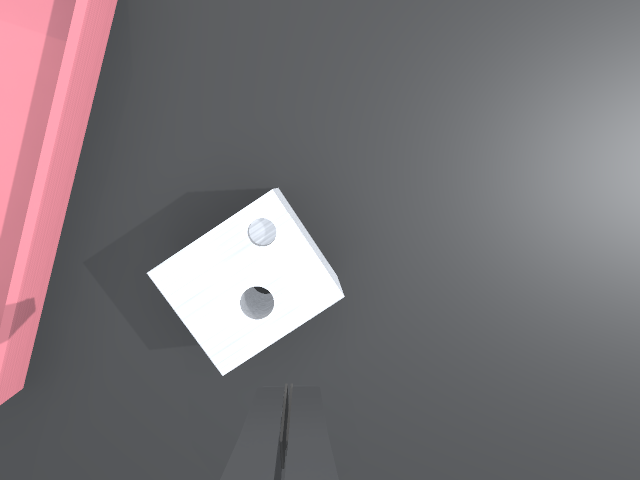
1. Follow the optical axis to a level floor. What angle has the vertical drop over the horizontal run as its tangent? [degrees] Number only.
82
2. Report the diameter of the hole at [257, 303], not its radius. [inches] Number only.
0.6
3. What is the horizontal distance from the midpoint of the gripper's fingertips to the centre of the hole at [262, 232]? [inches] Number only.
1.2
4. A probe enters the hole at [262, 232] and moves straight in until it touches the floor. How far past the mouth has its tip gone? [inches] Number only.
0.2
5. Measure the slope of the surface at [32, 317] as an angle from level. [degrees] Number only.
90
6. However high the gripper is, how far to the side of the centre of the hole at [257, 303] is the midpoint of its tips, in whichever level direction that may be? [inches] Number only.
0.6
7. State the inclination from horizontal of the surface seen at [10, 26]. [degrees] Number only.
0
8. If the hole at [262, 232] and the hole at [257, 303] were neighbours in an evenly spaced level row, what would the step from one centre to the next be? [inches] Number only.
1.2
